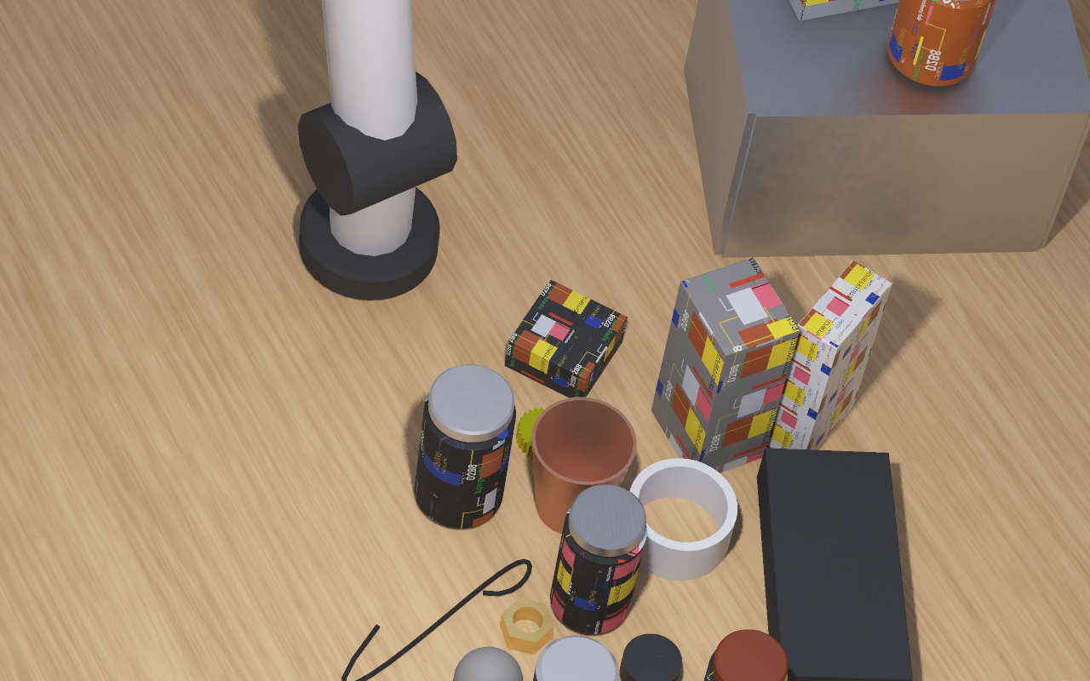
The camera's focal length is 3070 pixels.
Prompt: Distance of pixel column 4, row 292 relative to the cup at column 577, row 453? Reply in plain English.
Response: Looks like 0.53 m.

Prompt: What's the range from the camera to the cup at column 577, row 453? Reply in plain English.
Response: Roughly 2.62 m from the viewpoint.

Prompt: If I'm looking through this camera, how far away is the nut at column 530, row 614? Reply in plain English.
Response: The nut at column 530, row 614 sits about 2.55 m away.

Prompt: Please report the distance between the lens and pixel column 1015, row 215. Reply in plain English.
Response: I'd estimate 2.79 m.

Prompt: Tell me how far into the scene the box at column 565, row 340 sits, measured from the camera. Reply in plain English.
Response: Its depth is about 2.68 m.

Prompt: Camera-to-pixel column 725, row 448 range? Reply in plain English.
Response: The camera is 2.63 m from pixel column 725, row 448.

Prompt: What's the z-distance of pixel column 826, row 296 from the camera? Reply in plain English.
Response: Its depth is about 2.55 m.

Prompt: What's the camera depth reading for pixel column 4, row 292? Reply in plain English.
Response: 2.70 m from the camera.

